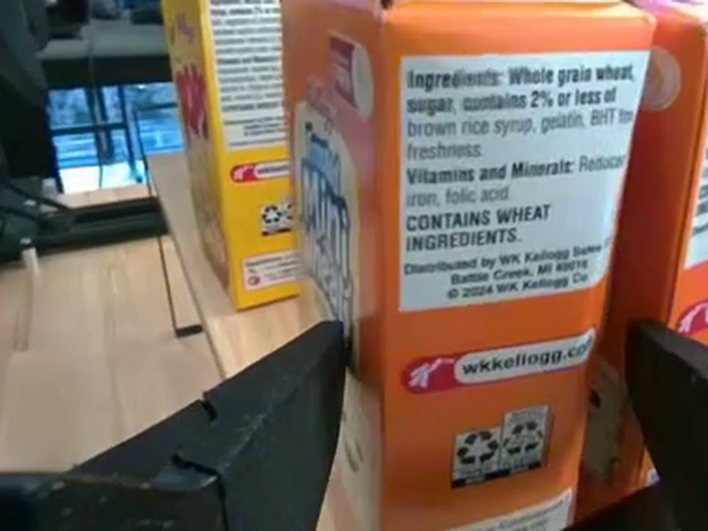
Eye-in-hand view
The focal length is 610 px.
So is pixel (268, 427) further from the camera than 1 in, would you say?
yes
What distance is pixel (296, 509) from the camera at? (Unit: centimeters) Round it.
8 cm
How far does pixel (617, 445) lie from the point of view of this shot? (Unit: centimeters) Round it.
12 cm
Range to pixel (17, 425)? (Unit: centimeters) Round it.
42 cm
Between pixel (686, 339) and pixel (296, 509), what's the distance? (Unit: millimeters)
63 mm
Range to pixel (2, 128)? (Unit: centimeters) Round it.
85 cm
